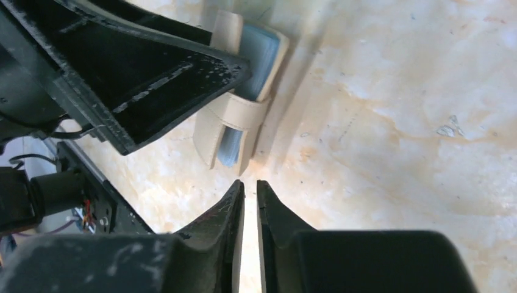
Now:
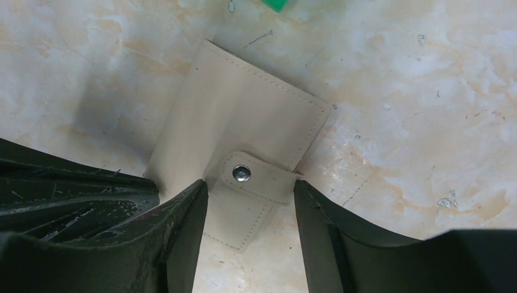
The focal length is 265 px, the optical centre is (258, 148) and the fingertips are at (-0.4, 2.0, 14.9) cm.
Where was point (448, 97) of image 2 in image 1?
[425, 16]
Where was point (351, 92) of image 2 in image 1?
[331, 37]
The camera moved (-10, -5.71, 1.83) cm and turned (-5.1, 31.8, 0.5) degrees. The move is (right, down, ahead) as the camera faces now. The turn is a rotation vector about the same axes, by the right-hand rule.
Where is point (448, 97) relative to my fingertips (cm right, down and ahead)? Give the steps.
Same point in image 1: (425, 16)
Lens distortion: small
Corrected for the turn = (425, 16) rotated by (5.1, -31.8, -0.5) degrees = (262, 8)
Shift in x = 262 - 448 = -186 px
Pixels from centre = 262 - 258 = 4 px
Depth = (focal length * move right - pixels from centre * move ahead) / shift = (265 * (-10) - 4 * 1.83) / (-186) = (-2650 - 7.32) / (-186) = -2657.32 / (-186) = 14.3 cm
Right of the camera ≈ 10.4 cm
Down from the camera ≈ -2.8 cm
From the fingertips = (right, down, depth) - fingertips = (10.4, -2.8, 14.3) - (-0.4, 2.0, 14.9) = (10.8, -4.8, -0.6) cm
Would the fingertips close on that exact spot? no
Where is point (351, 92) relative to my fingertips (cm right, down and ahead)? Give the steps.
Same point in image 1: (331, 37)
Lens distortion: small
Corrected for the turn = (331, 37) rotated by (5.1, -31.8, -0.5) degrees = (179, 7)
Shift in x = 179 - 351 = -172 px
Pixels from centre = 179 - 258 = -79 px
Depth = (focal length * move right - pixels from centre * move ahead) / shift = (265 * (-10) - (-79) * 1.83) / (-172) = (-2650 - (-144.57)) / (-172) = -2505.43 / (-172) = 14.6 cm
Right of the camera = (x - centre x) * depth / focal length = (351 - 258) * 14.6 / 265 = 5.1 cm
Down from the camera = (y - centre y) * depth / focal length = (92 - 148) * 14.6 / 265 = -3.1 cm
From the fingertips = (right, down, depth) - fingertips = (5.1, -3.1, 14.6) - (-0.4, 2.0, 14.9) = (5.5, -5.1, -0.3) cm
Would the fingertips close on that exact spot? no
